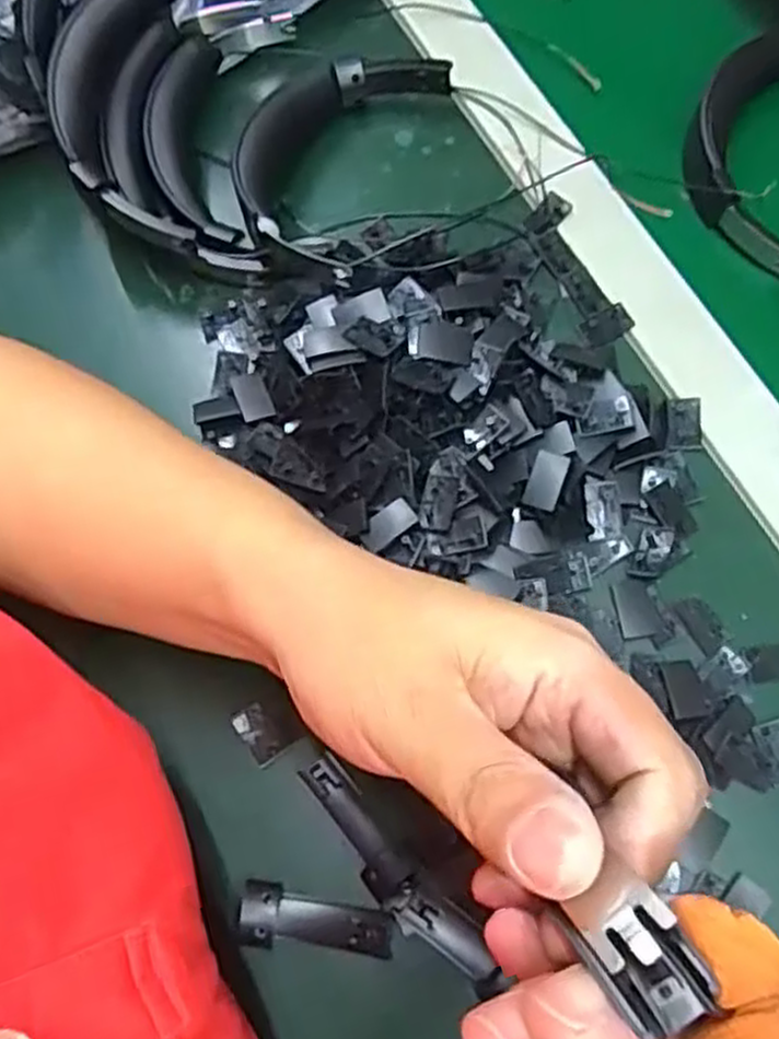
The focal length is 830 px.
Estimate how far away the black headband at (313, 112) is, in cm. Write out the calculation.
Edge pixels: (415, 57), (281, 271)
True size ≈ 12.7 cm
Size in the image = √((415 − 281)² + (271 − 57)²) = 252 px
Depth = focal length × true size / size in the image = 830 × 12.7 / 252 = 41.8 cm
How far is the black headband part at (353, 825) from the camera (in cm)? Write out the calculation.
Edge pixels: (308, 766), (399, 893)
True size ≈ 6.4 cm
Size in the image = √((399 − 308)² + (893 − 766)²) = 156 px
Depth = focal length × true size / size in the image = 830 × 6.4 / 156 = 34.1 cm
